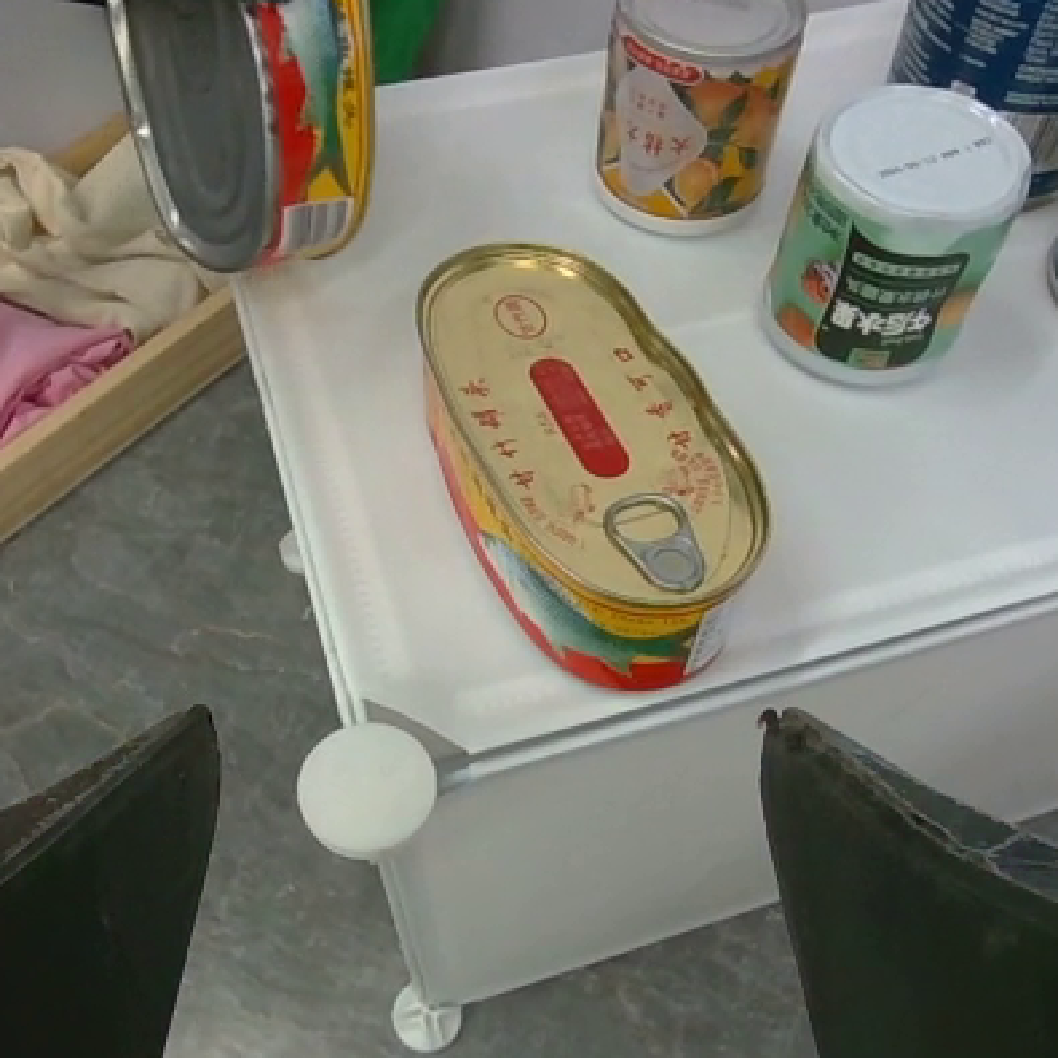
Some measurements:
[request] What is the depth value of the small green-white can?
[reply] 30.5 cm
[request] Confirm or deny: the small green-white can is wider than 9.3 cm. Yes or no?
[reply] no
